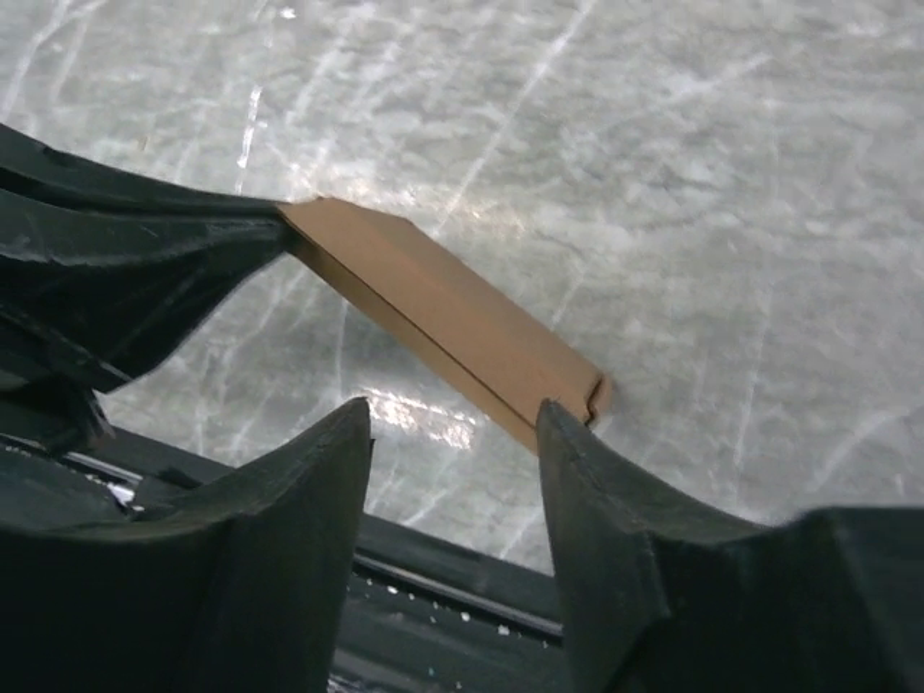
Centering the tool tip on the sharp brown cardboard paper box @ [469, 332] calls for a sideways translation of 4 mm to the right.
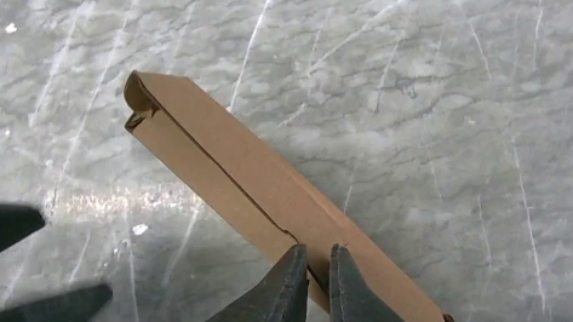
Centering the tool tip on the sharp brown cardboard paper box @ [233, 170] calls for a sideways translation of 28 mm to the left.
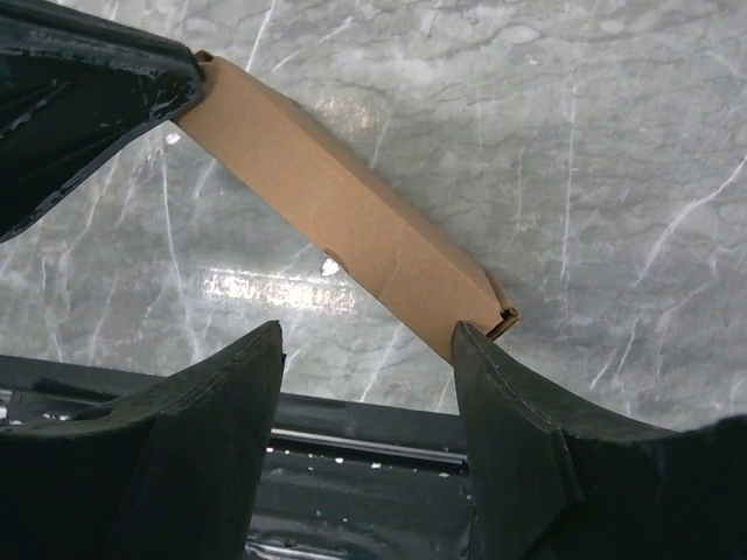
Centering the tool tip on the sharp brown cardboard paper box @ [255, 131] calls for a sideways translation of 36 mm to the left.
